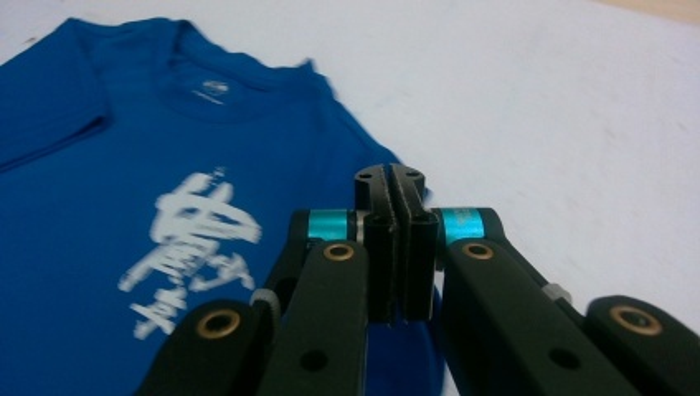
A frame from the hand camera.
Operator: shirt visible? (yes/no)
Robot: yes
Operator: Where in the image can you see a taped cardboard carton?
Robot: not in the image
